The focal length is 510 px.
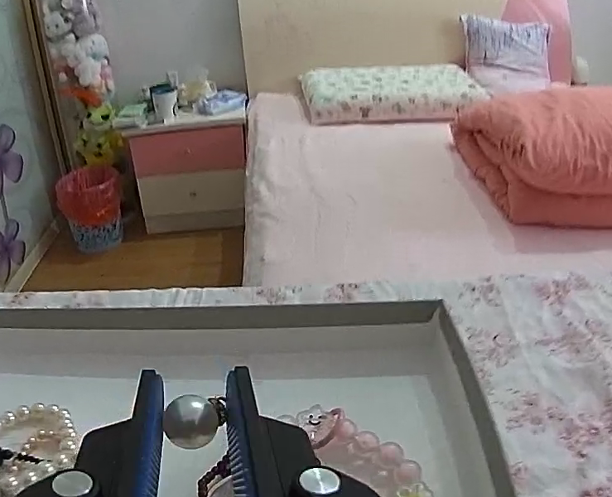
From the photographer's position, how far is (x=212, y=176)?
1.905 metres

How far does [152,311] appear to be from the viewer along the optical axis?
28.9 centimetres

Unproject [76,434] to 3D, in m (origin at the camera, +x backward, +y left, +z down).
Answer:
(-0.235, 0.116, 0.098)

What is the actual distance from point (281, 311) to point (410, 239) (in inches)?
31.25

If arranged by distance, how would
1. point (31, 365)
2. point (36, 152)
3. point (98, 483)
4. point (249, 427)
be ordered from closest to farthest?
point (98, 483) → point (249, 427) → point (31, 365) → point (36, 152)

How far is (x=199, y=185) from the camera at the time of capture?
191.9cm

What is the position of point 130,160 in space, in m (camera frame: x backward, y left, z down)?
(-1.951, 0.697, -0.360)

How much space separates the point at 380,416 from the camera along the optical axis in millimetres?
256

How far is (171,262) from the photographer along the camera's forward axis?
1820 mm

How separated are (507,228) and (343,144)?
1.990ft

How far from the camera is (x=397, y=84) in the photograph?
68.54 inches

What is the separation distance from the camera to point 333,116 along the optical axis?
167.3 centimetres

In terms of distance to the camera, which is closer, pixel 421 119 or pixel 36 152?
pixel 421 119

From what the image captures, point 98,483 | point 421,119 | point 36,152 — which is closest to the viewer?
point 98,483

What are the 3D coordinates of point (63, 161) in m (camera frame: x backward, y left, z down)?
(-2.103, 1.082, -0.401)

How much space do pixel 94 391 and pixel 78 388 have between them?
1.1 centimetres

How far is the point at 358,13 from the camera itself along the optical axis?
1913 mm

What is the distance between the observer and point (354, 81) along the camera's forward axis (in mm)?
1792

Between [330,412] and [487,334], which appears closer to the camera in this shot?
[330,412]

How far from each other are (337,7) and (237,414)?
81.21 inches

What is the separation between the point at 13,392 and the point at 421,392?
0.783ft

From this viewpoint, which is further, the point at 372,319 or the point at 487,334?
the point at 487,334

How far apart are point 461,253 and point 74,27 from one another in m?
1.644
